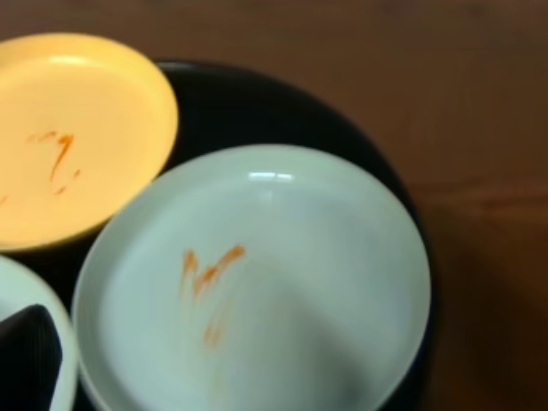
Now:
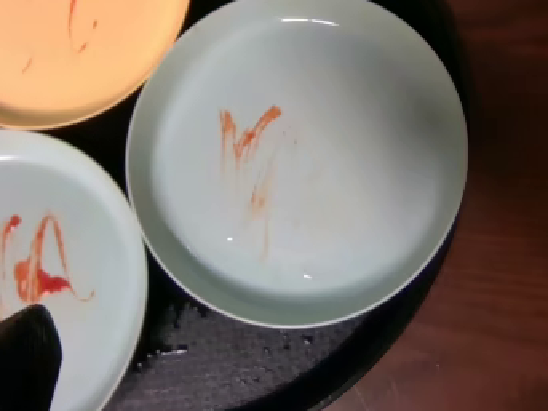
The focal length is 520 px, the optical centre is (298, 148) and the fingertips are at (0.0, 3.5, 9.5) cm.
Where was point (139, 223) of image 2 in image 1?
[79, 349]
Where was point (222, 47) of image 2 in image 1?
[194, 194]
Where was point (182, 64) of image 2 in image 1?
[153, 206]
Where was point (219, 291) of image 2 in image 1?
out of view
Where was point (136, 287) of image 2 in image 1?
out of view
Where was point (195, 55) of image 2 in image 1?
[167, 199]
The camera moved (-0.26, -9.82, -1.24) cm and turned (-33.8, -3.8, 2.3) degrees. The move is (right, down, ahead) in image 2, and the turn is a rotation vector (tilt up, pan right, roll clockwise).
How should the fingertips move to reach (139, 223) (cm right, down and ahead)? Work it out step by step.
Same point in image 1: (79, 349)
Lens distortion: small
Corrected for the turn = (79, 349) rotated by (33.8, 3.8, -2.3) degrees = (130, 38)
Shift in y = 38 - 223 = -185 px
Pixels from centre = 38 - 148 = -110 px
Depth = (focal length * move down - pixels from centre * move ahead) / shift = (520 * (-9.82) - (-110) * (-1.24)) / (-185) = (-5106.4 - 136.4) / (-185) = -5242.8 / (-185) = 28.3 cm
Right of the camera = (x - centre x) * depth / focal length = (139 - 298) * 28.3 / 520 = -8.7 cm
Down from the camera = (y - centre y) * depth / focal length = (223 - 148) * 28.3 / 520 = 4.1 cm
From the fingertips = (right, down, depth) - fingertips = (-8.7, 4.1, 28.3) - (0.0, 3.5, 9.5) = (-8.7, 0.6, 18.8) cm
Would the fingertips close on that exact spot? no
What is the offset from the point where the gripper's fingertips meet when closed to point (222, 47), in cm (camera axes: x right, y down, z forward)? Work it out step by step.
Same point in image 1: (194, 194)
Lens distortion: small
Corrected for the turn = (194, 194) rotated by (33.8, 3.8, -2.3) degrees = (214, -131)
Shift in y = -131 - 47 = -178 px
Pixels from centre = -131 - 148 = -279 px
Depth = (focal length * move down - pixels from centre * move ahead) / shift = (520 * (-9.82) - (-279) * (-1.24)) / (-178) = (-5106.4 - 345.96) / (-178) = -5452.36 / (-178) = 30.6 cm
Right of the camera = (x - centre x) * depth / focal length = (222 - 298) * 30.6 / 520 = -4.5 cm
Down from the camera = (y - centre y) * depth / focal length = (47 - 148) * 30.6 / 520 = -5.9 cm
From the fingertips = (right, down, depth) - fingertips = (-4.5, -5.9, 30.6) - (0.0, 3.5, 9.5) = (-4.5, -9.4, 21.1) cm
Would the fingertips close on that exact spot? no
